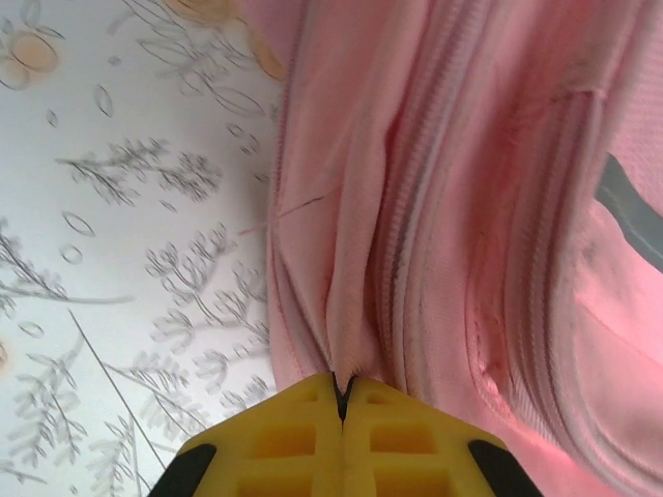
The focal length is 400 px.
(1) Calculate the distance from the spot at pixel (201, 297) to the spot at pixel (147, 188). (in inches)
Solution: 1.9
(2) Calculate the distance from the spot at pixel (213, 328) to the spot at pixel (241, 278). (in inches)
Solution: 1.0
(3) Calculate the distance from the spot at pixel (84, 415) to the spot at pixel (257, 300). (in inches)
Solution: 3.1
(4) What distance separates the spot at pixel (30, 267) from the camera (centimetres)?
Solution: 14.2
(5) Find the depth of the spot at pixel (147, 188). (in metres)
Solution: 0.154
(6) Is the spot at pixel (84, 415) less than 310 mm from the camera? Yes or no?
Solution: yes
